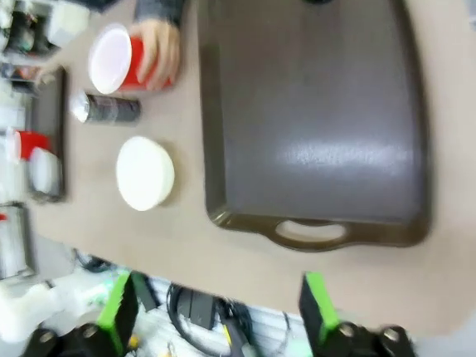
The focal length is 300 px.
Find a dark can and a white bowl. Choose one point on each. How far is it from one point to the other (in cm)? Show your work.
Dark can: at (88, 107), depth: about 43.5 cm
White bowl: at (145, 166), depth: about 46.2 cm
Offset in the image plane: about 13.2 cm
Depth offset = 46.2 - 43.5 = 2.7 cm
Total distance = sqrt(offset in the image plane^2 + depth offset^2) = sqrt(13.2^2 + 2.7^2) = 13.5 cm
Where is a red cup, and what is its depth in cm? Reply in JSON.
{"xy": [21, 143], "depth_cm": 69.6}
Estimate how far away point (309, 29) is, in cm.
31.5
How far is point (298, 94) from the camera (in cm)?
33.9
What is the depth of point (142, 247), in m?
0.558
